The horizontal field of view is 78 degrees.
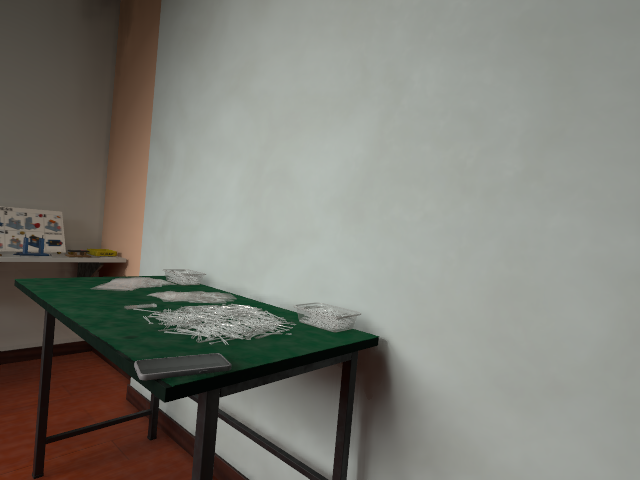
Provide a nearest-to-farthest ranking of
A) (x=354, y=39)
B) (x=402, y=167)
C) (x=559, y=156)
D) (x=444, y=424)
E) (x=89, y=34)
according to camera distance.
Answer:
(x=559, y=156), (x=444, y=424), (x=402, y=167), (x=354, y=39), (x=89, y=34)

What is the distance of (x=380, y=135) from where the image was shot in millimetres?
1138

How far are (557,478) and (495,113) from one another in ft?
2.614

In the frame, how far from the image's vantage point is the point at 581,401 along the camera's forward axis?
785 millimetres

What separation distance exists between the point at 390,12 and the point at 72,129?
2.474 m

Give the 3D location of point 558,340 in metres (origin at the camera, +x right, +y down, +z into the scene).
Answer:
(0.494, 0.208, 0.816)

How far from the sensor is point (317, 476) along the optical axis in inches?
44.51

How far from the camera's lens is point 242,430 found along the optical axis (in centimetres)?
136.3

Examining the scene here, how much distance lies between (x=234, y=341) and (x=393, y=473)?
57.8 centimetres

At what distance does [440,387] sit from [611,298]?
16.84 inches

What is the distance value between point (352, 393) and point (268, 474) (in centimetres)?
58.6

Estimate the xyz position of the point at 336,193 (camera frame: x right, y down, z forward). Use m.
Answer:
(0.052, -0.146, 1.240)

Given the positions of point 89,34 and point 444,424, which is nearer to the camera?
point 444,424

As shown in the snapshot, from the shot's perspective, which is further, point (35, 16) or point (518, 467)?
point (35, 16)

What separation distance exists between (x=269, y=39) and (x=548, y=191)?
1.156 meters

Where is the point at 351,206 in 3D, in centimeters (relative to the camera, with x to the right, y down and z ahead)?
(9.6, -10.2, 119.8)

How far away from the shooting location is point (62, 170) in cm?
268.4

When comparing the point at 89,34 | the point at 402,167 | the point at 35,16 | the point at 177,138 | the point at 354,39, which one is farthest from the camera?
the point at 89,34

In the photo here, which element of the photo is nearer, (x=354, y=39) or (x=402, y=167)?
(x=402, y=167)

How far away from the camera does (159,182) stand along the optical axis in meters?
2.061

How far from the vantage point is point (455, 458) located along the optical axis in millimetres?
949

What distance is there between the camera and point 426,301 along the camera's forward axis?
1018 millimetres

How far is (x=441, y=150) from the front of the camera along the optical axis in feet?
3.313
